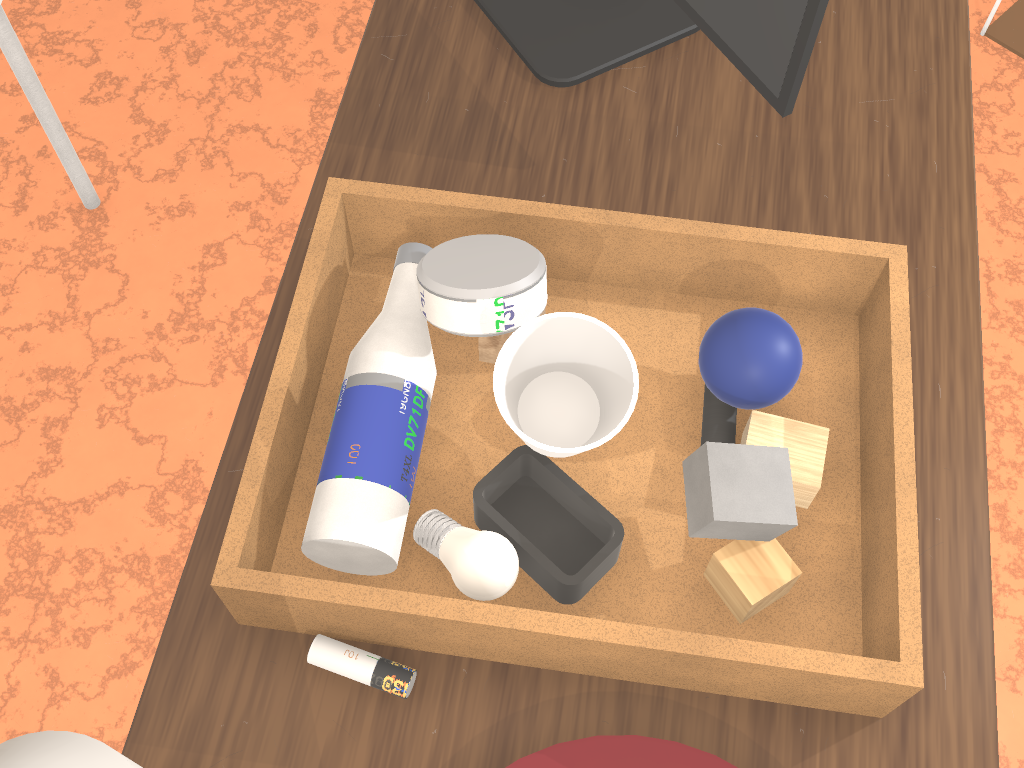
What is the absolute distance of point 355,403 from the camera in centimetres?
69.7

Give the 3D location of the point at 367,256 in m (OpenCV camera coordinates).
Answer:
(-0.108, -0.096, 0.822)

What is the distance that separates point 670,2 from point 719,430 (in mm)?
422

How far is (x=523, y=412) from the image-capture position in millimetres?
705

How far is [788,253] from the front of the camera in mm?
748

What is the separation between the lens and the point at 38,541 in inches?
62.62

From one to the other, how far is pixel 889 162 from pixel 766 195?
10.8cm

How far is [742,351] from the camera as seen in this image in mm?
687

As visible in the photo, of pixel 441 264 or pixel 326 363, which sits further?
pixel 326 363

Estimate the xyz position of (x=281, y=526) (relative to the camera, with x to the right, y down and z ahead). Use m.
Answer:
(-0.150, 0.093, 0.714)

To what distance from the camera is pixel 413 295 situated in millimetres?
753

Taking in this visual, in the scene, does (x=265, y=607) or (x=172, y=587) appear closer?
(x=265, y=607)

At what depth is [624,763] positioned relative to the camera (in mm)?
631

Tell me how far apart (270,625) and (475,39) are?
52.7 centimetres

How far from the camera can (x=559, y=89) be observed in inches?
35.83

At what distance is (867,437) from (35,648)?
1.234m

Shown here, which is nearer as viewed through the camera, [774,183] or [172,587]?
[774,183]
